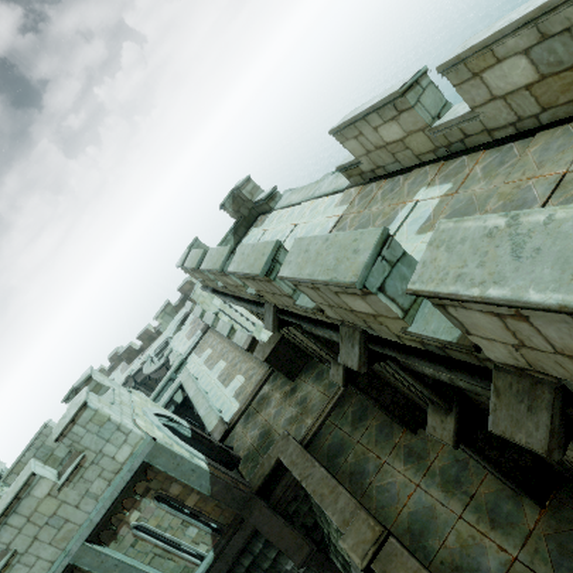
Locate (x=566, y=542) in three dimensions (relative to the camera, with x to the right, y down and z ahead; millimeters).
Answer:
(4416, 4053, 6867)

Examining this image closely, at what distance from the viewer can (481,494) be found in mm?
8446

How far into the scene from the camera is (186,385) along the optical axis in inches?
1021

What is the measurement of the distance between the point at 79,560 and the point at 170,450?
362cm

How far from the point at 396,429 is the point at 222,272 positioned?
19.4ft

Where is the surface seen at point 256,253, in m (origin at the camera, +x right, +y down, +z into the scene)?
(-0.51, -0.53, 7.83)

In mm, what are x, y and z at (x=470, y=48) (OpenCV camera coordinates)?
(2239, -2867, 5819)

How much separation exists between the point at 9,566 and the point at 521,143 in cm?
1418

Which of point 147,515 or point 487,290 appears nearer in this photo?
point 487,290

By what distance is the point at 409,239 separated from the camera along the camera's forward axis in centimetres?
697

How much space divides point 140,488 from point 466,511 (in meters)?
8.38

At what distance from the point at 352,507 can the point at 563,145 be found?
806 cm

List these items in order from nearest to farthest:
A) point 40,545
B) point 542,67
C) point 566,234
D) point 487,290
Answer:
1. point 566,234
2. point 487,290
3. point 542,67
4. point 40,545

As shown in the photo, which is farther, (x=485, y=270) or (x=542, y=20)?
(x=542, y=20)

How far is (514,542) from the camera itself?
7436 mm

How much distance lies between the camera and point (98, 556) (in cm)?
1143

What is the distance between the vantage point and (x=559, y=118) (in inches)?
229

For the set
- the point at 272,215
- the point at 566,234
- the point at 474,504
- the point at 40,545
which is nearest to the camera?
the point at 566,234

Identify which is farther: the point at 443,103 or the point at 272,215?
the point at 272,215

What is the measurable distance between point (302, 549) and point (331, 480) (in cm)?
285

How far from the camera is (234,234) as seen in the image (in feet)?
55.4

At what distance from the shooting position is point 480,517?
8.17 metres

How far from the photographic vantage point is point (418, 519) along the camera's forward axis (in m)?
9.11
